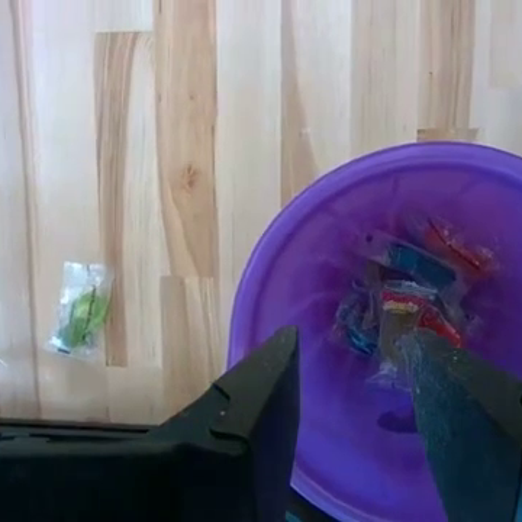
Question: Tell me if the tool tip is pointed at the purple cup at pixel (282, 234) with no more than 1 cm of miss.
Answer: Nope.

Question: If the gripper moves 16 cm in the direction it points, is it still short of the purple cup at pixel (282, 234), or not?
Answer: Nope.

